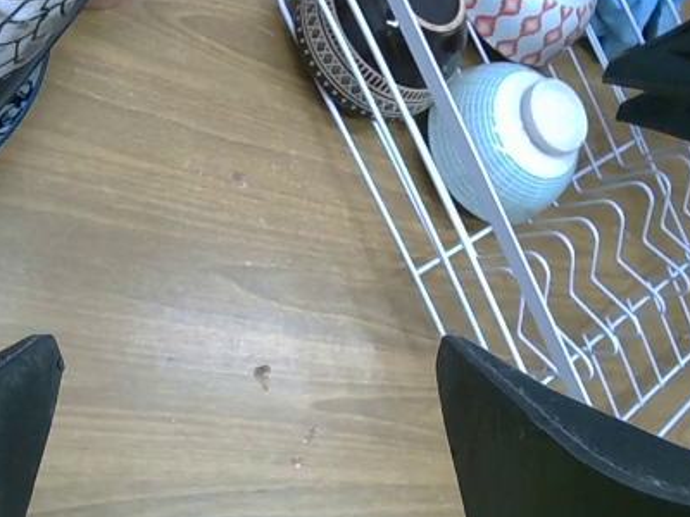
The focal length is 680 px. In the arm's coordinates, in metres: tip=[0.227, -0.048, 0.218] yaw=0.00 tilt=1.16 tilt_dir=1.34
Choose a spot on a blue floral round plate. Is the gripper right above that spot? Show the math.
Blue floral round plate: pixel (0, 128)
Where the gripper would land: (64, 389)
Offset right in the picture ≈ -0.045 m
Offset up in the picture ≈ 0.103 m
Picture right, in the arm's axes = (cos(yaw), sin(yaw)) = (cos(0.00), sin(0.00)) = (1.000, 0.000)
Picture up, in the arm's axes = (-sin(yaw), cos(yaw)) = (0.000, 1.000)
Move = offset right · picture right + offset up · picture up = -0.045 · (1.000, 0.000) + 0.103 · (0.000, 1.000) = (-0.045, 0.103) m
Goal = tip + move = (0.227, -0.048) + (-0.045, 0.103) = (0.182, 0.055) m
Length of the move = √((-0.045)² + 0.103²) = 0.112 m
Lined up (within 0.02 m)? 0.112 ≥ 0.02, so no
